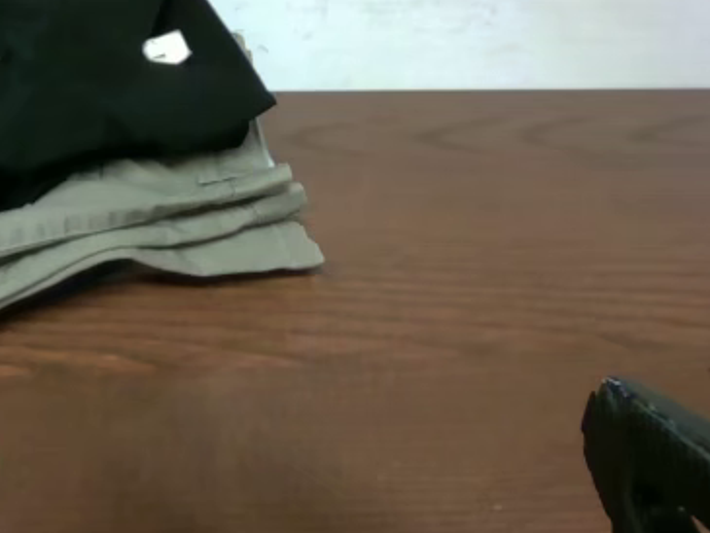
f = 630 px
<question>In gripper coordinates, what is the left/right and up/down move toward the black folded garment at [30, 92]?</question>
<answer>left: 13.7 cm, down: 2.8 cm</answer>
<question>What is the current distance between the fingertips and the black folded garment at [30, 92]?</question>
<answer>about 28.7 cm</answer>
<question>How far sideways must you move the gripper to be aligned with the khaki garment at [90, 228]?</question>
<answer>left: 10.2 cm</answer>
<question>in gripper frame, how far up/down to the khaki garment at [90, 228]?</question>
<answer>down: 8.9 cm</answer>
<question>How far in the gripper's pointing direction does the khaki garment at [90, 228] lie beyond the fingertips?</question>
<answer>about 21.3 cm</answer>
